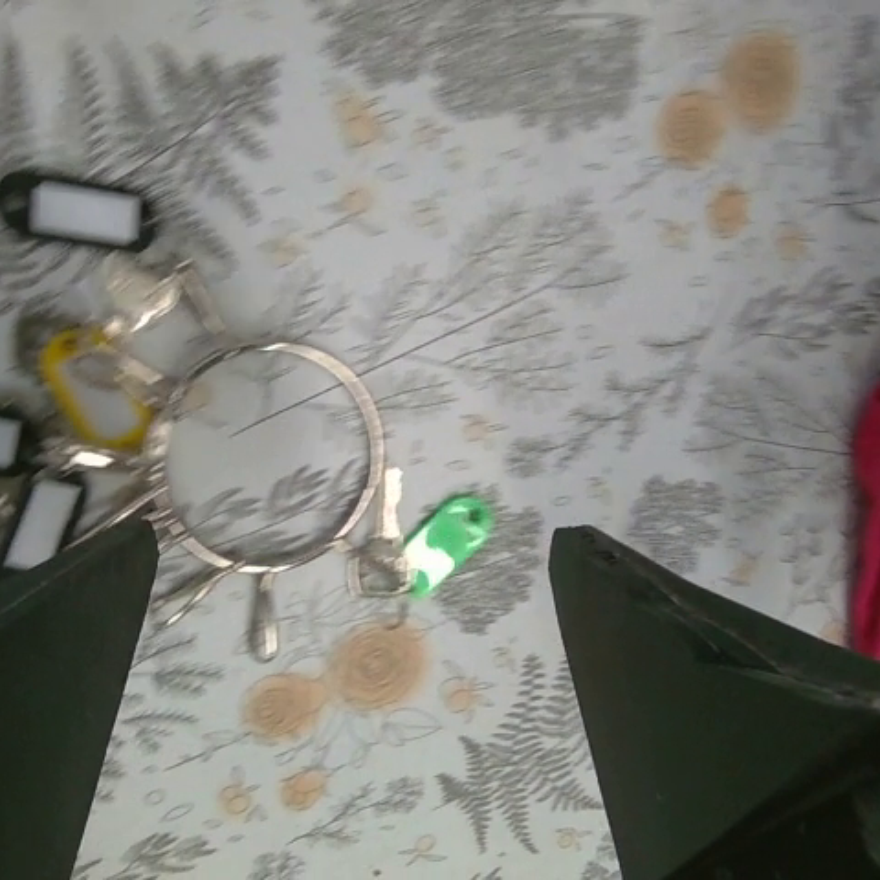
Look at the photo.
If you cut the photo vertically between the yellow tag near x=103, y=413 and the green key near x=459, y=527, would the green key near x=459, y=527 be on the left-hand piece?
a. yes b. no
b.
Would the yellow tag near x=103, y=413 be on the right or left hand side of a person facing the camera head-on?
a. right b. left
a.
